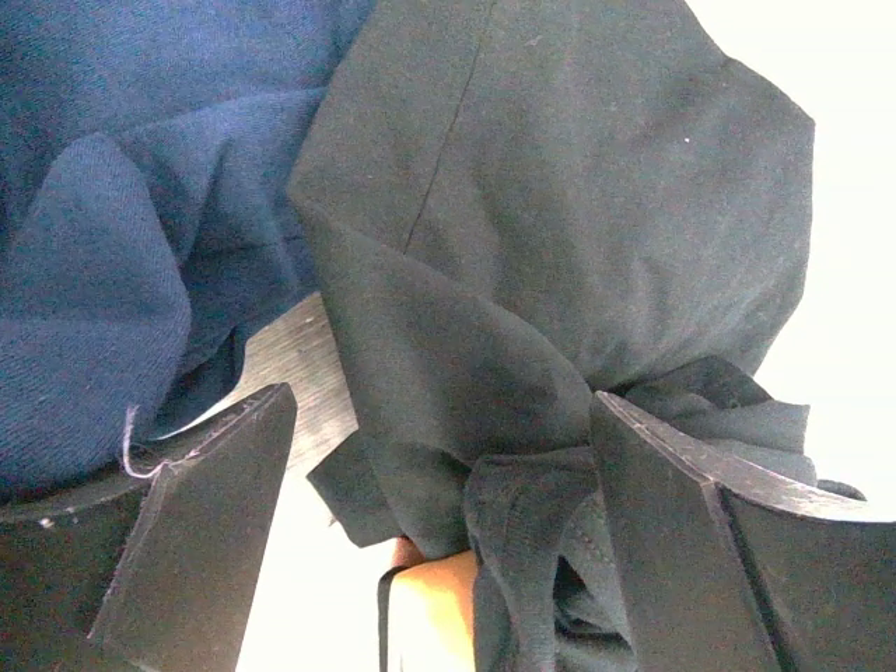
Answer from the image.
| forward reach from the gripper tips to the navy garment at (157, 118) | 6.1 cm |
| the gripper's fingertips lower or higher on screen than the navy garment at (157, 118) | Lower |
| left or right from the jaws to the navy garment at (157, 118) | Left |
